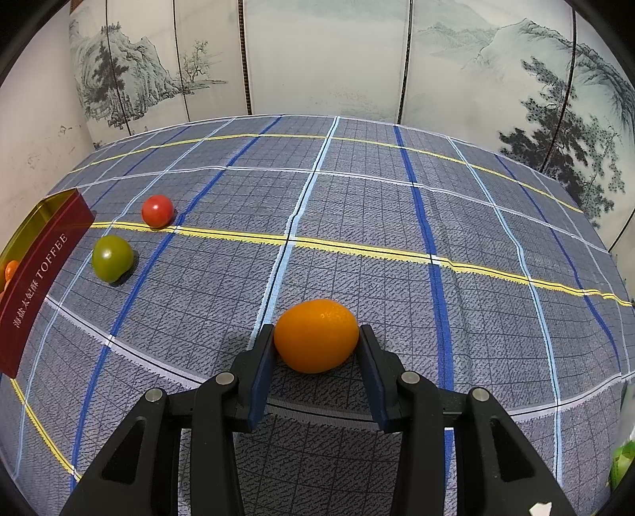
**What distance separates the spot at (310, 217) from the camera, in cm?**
19.0 cm.

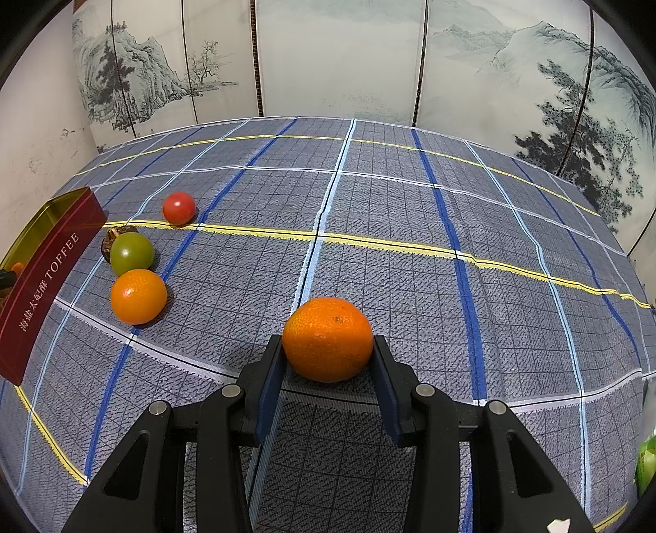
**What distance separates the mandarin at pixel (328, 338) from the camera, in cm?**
9.9 cm.

